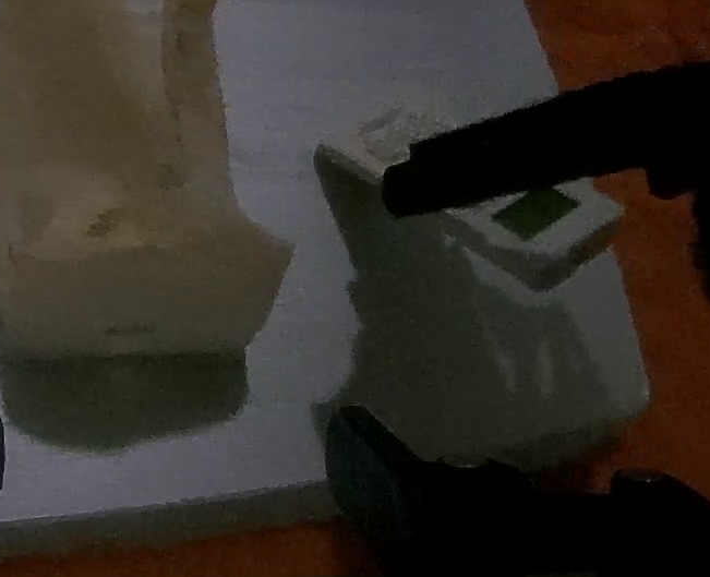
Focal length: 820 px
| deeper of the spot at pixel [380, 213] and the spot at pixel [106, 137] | The spot at pixel [380, 213]. |
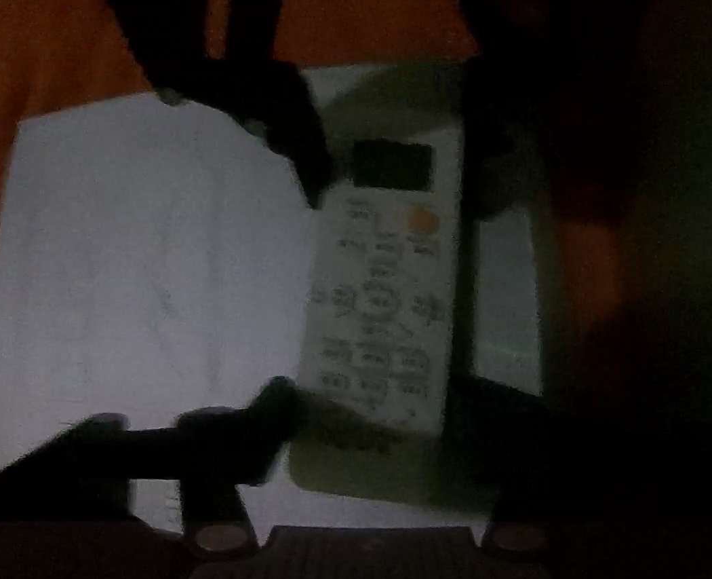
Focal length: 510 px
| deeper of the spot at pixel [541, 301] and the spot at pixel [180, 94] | The spot at pixel [541, 301]. |
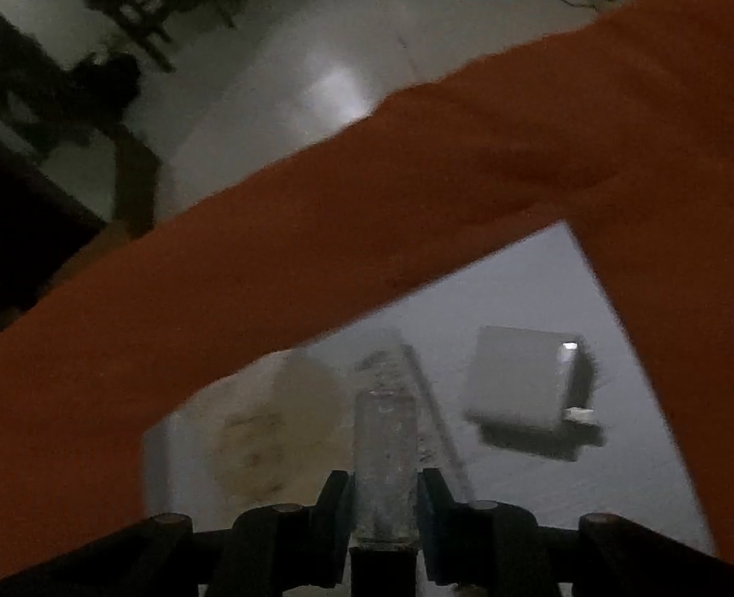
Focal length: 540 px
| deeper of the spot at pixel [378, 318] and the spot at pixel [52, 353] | The spot at pixel [52, 353]. |
